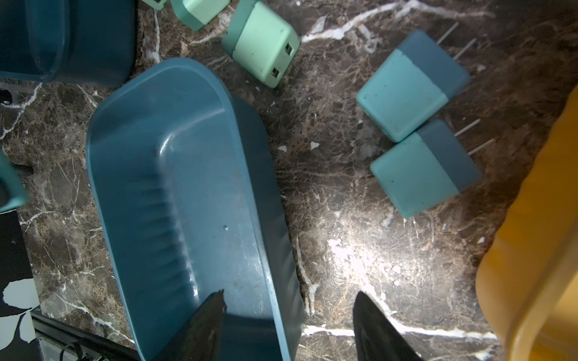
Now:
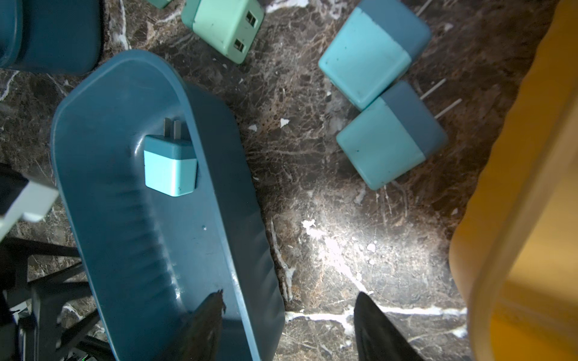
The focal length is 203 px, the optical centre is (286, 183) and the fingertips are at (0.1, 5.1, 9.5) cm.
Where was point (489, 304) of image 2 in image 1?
[529, 337]
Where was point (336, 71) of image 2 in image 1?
[373, 105]
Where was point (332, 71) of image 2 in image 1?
[370, 105]
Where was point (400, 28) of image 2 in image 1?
[440, 71]
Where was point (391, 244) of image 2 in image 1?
[416, 267]
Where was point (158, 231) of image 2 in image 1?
[179, 229]
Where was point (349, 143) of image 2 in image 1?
[384, 173]
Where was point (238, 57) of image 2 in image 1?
[273, 82]
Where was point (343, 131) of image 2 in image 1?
[378, 161]
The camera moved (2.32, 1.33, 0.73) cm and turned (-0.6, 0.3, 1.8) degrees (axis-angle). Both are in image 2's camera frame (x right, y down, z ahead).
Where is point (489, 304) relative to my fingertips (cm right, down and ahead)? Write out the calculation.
In image 1: (529, 337)
Lens distortion: small
Without the rotation = (529, 337) rotated by (0.6, -0.3, -1.8) degrees = (529, 325)
Disparity in x = 529 - 489 = 40 px
Pixels from centre = 529 - 286 = 243 px
Depth = (focal length · move right - pixels from centre · move ahead) / disparity = (203 · 2.32 - 243 · 0.73) / 40 = (470.96 - 177.39) / 40 = 293.57 / 40 = 7.3 cm
Right of the camera ≈ 7.3 cm
Down from the camera ≈ 4.1 cm
From the fingertips = (right, down, depth) - fingertips = (7.3, 4.1, 7.3) - (0.1, 5.1, 9.5) = (7.2, -1.0, -2.2) cm
Between the fingers? no
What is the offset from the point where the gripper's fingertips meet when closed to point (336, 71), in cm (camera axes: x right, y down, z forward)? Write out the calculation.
In image 1: (373, 105)
Lens distortion: small
Without the rotation = (373, 105) rotated by (0.6, -0.3, -1.8) degrees = (370, 100)
Disparity in x = 370 - 336 = 34 px
Pixels from centre = 370 - 286 = 84 px
Depth = (focal length · move right - pixels from centre · move ahead) / disparity = (203 · 2.32 - 84 · 0.73) / 34 = (470.96 - 61.32) / 34 = 409.64 / 34 = 12.0 cm
Right of the camera ≈ 3.0 cm
Down from the camera ≈ -6.2 cm
From the fingertips = (right, down, depth) - fingertips = (3.0, -6.2, 12.0) - (0.1, 5.1, 9.5) = (2.9, -11.3, 2.5) cm
Between the fingers? no
